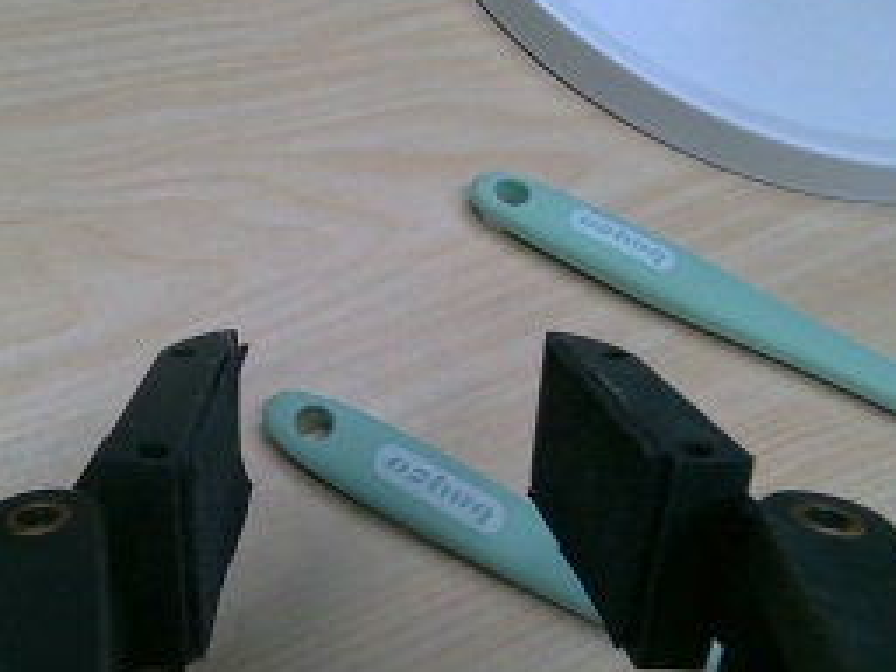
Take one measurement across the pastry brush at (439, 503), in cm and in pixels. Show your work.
True size ~ 1.4 cm
Edge pixels: (423, 534), (461, 463)
Size in pixels = sqrt((461 - 423)**2 + (534 - 463)**2) = 81 px
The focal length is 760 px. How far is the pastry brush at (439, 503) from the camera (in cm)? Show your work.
Depth = focal length * true size / size in pixels = 760 * 1.4 / 81 = 13.1 cm
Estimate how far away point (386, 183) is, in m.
0.174
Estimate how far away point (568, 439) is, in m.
0.099
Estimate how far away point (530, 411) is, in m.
0.151
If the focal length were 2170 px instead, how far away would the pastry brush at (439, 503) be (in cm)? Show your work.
Depth = focal length * true size / size in pixels = 2170 * 1.4 / 81 = 37.5 cm
